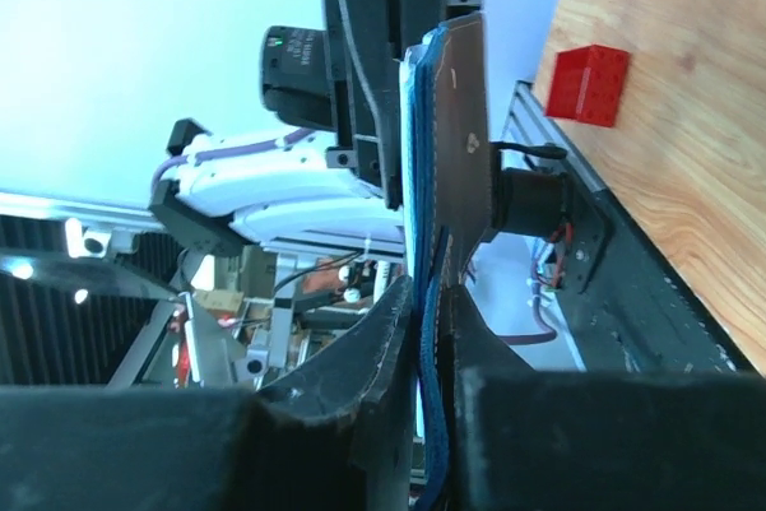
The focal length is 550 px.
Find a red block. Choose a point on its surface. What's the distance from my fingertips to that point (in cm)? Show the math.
Where the fingertips would meet: pixel (431, 288), depth ≈ 14.9 cm
Red block: pixel (592, 66), depth ≈ 45.4 cm
Ahead = object depth - fingertip depth = 45.4 - 14.9 = 30.5 cm
Right of the fingertips ≈ 12.1 cm
Down from the fingertips ≈ -14.7 cm
Distance = √(ahead² + right² + down²) = √(30.5² + 12.1² + (-14.7)²) = 36.0 cm
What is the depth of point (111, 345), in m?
4.46
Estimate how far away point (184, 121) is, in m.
0.51
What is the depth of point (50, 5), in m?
0.68
